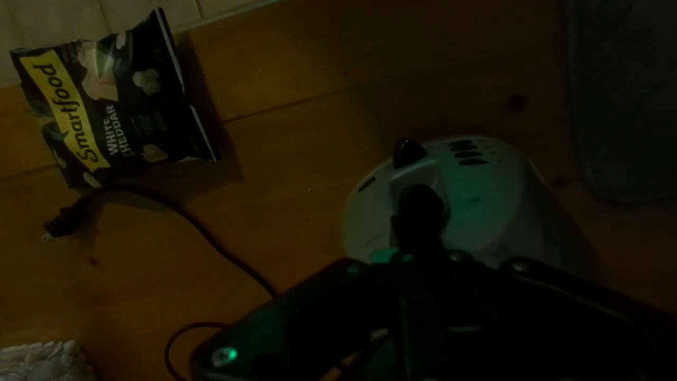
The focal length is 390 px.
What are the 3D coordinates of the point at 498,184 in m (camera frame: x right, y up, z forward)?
(0.079, 0.004, 0.194)

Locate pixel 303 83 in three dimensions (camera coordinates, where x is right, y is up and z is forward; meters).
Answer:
(-0.031, 0.092, 0.325)

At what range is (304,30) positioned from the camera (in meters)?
0.313

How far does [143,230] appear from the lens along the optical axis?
386 mm

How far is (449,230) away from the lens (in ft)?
0.580

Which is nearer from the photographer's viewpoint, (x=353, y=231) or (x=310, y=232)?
(x=353, y=231)

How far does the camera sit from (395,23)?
30.2cm

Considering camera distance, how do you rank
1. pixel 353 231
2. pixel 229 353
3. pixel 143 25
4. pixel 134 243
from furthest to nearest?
pixel 134 243
pixel 143 25
pixel 353 231
pixel 229 353

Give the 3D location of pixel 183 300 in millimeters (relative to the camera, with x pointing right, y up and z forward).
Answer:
(-165, -113, 405)

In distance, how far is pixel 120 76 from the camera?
0.980 ft

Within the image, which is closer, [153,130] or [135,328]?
[153,130]

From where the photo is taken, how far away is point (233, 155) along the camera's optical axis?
351 millimetres

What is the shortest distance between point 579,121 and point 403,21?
0.514ft

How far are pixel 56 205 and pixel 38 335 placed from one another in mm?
172

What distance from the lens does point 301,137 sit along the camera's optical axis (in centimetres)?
33.9

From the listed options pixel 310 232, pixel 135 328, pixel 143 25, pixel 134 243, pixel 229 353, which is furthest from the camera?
pixel 135 328

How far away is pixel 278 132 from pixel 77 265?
26.8 centimetres

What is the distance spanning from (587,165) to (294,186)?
9.55 inches

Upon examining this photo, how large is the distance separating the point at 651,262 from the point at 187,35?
0.436 m

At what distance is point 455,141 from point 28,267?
0.457m

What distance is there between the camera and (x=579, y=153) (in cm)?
30.8

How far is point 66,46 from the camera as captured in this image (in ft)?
1.017
